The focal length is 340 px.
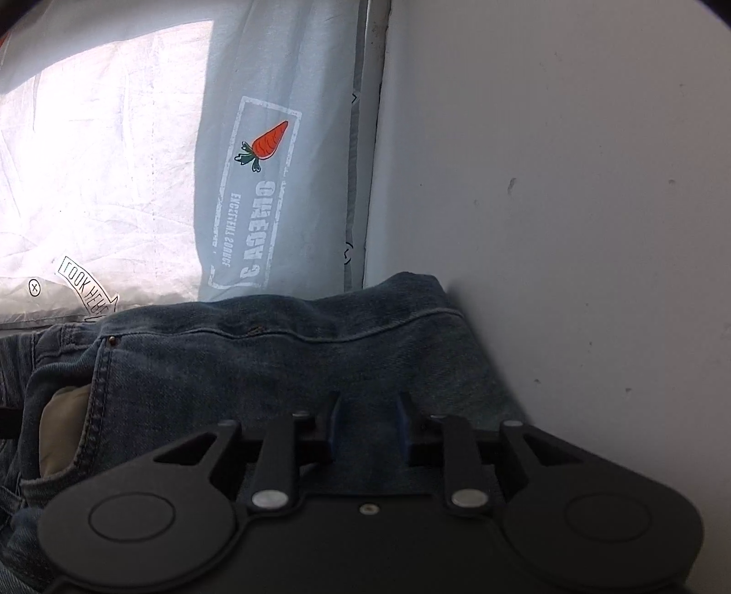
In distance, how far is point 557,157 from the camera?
11.2 centimetres

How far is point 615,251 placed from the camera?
91mm

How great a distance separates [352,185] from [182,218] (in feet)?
0.582

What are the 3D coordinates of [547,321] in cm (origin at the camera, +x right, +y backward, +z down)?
(7.2, -12.8, 0.2)

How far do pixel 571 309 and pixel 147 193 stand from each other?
1.202 feet

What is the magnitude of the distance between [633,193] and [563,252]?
0.132 feet

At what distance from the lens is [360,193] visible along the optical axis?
1.076 feet

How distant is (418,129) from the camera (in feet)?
0.799

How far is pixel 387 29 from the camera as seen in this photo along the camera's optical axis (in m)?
0.245

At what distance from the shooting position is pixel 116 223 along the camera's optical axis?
28.0 cm

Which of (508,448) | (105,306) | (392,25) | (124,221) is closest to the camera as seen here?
(508,448)

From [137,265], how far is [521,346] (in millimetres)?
378

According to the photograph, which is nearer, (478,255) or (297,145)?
(478,255)

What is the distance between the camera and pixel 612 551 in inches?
1.33

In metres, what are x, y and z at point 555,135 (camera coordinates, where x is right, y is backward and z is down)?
(0.074, -0.110, -0.074)

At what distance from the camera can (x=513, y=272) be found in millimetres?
150

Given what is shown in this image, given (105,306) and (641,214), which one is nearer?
(641,214)

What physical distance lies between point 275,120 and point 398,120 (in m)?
0.115

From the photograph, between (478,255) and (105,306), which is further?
(105,306)

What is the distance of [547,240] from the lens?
0.125 m

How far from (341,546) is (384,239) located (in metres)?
0.313

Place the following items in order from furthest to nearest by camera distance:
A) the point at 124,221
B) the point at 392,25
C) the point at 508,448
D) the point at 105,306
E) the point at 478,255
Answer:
1. the point at 105,306
2. the point at 124,221
3. the point at 392,25
4. the point at 478,255
5. the point at 508,448

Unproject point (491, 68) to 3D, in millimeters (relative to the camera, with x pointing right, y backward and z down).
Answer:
(64, -141, -135)
